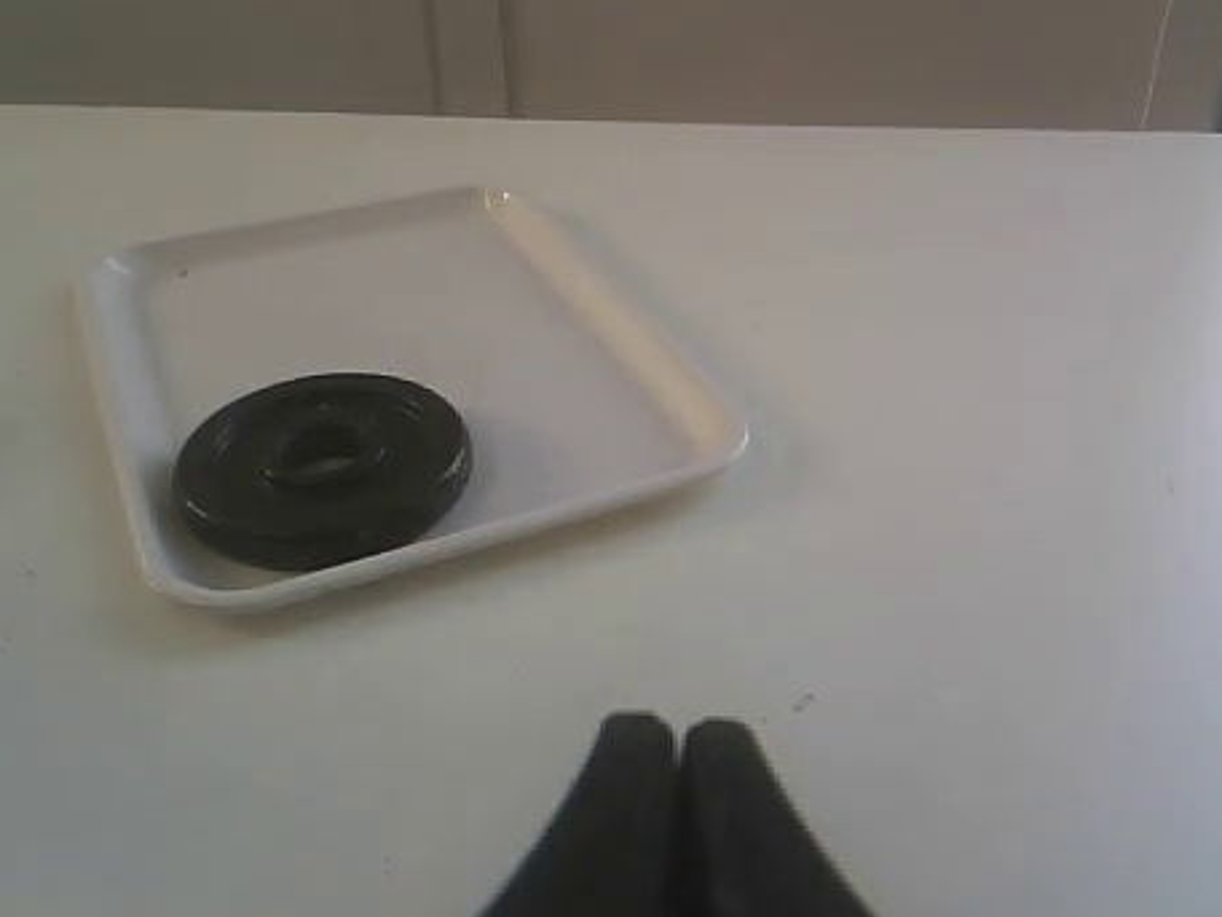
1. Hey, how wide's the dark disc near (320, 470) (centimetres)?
9.2
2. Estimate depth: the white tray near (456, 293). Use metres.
0.551
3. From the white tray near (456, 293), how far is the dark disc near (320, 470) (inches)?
5.8
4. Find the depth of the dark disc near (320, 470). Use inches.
16.7
